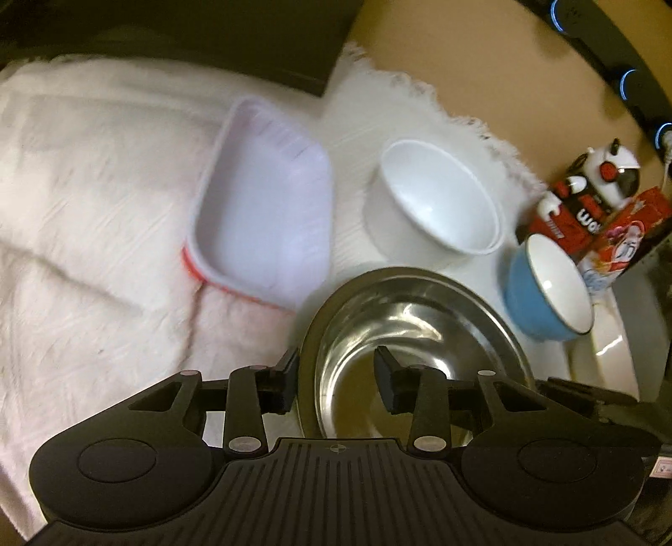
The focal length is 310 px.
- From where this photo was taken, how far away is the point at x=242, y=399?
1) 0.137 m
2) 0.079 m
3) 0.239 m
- 2)
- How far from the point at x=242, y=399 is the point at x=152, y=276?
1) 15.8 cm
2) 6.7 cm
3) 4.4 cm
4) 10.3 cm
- 1)
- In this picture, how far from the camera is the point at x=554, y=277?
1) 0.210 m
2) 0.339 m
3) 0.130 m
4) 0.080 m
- 2)
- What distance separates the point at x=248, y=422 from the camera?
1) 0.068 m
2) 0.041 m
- 1)
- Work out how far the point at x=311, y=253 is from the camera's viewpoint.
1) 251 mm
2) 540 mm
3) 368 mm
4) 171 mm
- 1)
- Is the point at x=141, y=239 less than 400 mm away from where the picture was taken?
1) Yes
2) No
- 1)
